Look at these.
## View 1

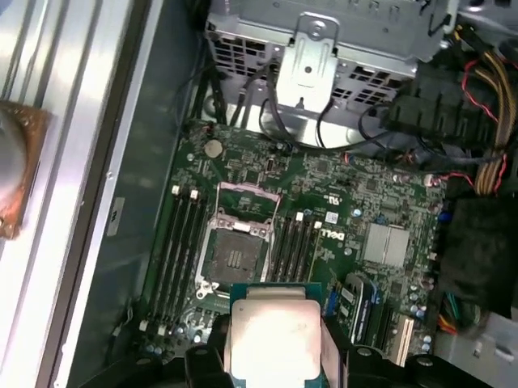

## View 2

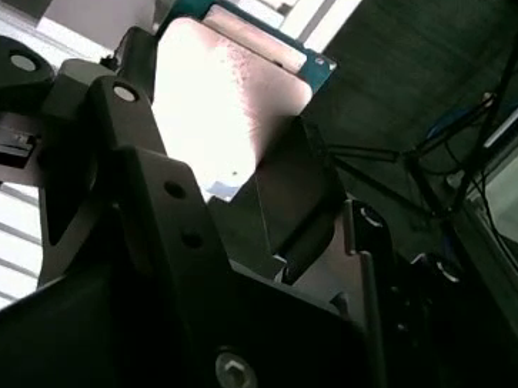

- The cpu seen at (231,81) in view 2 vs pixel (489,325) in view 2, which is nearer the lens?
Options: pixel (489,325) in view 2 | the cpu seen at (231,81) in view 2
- pixel (489,325) in view 2
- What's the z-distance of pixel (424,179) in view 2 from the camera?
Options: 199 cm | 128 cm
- 128 cm
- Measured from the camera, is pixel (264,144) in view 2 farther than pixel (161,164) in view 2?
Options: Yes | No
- Yes
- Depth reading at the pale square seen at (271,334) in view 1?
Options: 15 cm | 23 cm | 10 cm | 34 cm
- 15 cm
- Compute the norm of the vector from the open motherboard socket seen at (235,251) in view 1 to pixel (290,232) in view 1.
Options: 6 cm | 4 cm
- 6 cm
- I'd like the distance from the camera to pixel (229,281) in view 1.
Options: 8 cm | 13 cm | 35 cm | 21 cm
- 35 cm
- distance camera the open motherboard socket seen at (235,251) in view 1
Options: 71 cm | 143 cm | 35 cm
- 35 cm
